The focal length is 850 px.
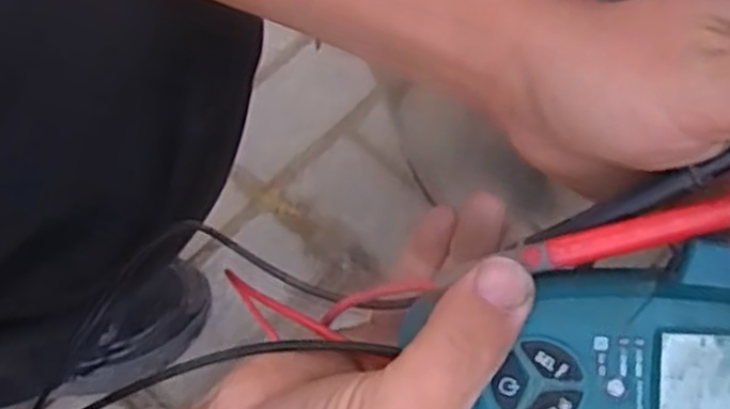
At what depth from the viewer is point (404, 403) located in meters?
0.224

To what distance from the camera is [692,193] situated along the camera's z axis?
0.776 ft

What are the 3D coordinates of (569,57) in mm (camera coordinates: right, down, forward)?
(58, -42, 240)

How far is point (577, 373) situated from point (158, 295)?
1.634ft

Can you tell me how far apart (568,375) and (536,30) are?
0.332ft

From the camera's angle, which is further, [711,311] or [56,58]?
[56,58]

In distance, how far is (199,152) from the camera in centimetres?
38.7

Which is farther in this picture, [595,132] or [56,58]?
[56,58]

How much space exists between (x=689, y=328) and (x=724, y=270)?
0.061ft

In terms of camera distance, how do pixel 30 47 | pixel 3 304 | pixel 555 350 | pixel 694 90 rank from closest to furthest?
pixel 694 90, pixel 555 350, pixel 30 47, pixel 3 304

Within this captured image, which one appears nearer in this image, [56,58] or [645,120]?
[645,120]

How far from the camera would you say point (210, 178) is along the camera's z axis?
1.277 ft

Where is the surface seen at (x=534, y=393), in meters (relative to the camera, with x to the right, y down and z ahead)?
(0.049, 0.055, 0.244)

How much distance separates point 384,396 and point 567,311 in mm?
57

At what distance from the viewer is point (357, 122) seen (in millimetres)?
819

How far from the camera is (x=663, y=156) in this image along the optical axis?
230mm

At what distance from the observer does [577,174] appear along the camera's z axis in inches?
10.65

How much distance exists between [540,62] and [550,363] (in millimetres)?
88

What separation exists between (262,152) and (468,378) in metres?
0.606

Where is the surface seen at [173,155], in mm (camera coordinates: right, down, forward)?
(-86, -22, 387)

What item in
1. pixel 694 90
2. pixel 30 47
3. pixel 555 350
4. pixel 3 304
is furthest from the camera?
pixel 3 304

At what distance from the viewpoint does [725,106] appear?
0.215 metres

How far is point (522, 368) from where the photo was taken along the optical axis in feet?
0.798
